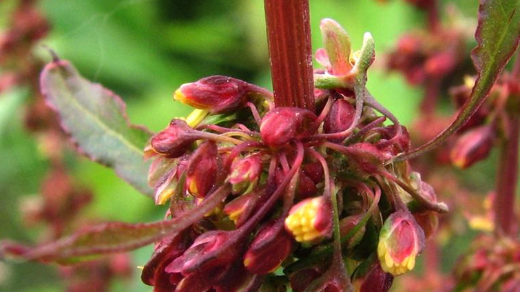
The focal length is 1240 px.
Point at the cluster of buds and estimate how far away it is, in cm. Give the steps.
Pixel: (288, 195)
Edge pixels: (142, 274), (407, 147)
Apparent size = sqrt((407 - 142)^2 + (274 - 147)^2) = 294 px
True size ≈ 1.6 cm
Depth = focal length * true size / apparent size = 1240 * 1.6 / 294 = 6.7 cm
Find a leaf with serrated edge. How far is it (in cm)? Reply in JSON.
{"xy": [109, 237], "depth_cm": 6.1}
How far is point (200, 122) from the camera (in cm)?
7.1
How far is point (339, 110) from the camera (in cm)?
6.9
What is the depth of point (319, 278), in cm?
6.9
